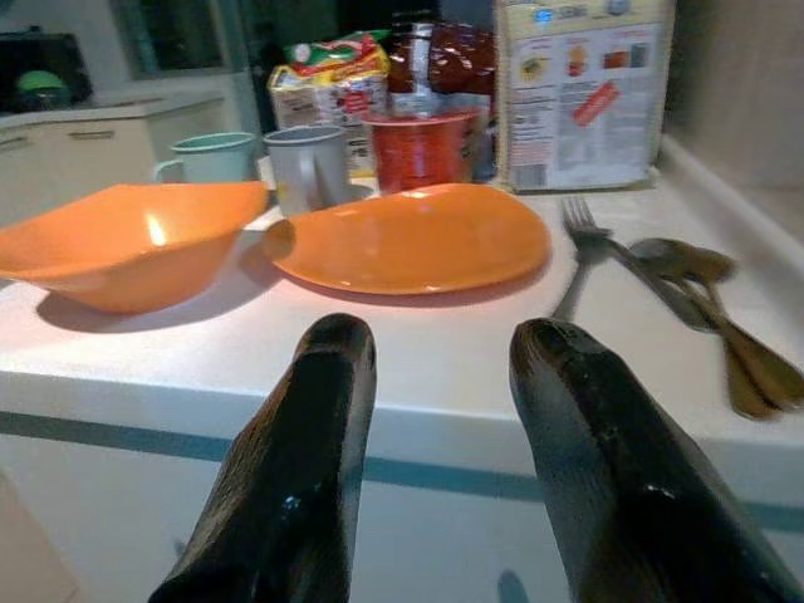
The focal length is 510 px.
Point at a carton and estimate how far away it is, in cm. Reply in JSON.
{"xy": [577, 89], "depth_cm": 45.4}
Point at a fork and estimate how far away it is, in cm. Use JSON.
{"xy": [579, 256], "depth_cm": 35.7}
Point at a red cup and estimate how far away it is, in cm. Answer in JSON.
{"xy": [422, 148], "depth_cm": 48.9}
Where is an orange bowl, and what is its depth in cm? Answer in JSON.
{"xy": [124, 244], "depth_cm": 40.5}
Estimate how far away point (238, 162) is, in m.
0.488
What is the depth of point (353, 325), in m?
0.096
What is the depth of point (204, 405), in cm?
26.4
